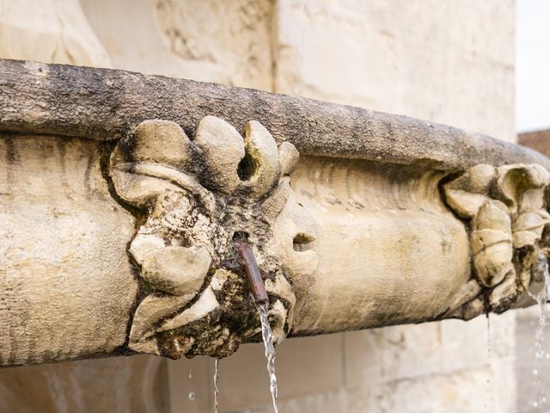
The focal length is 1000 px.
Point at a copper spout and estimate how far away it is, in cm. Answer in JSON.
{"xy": [252, 273], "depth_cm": 129.0}
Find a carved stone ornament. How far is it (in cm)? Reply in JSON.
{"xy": [206, 233], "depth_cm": 128.0}
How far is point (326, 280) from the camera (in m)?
1.46
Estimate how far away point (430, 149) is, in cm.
162.5
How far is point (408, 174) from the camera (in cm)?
168.4
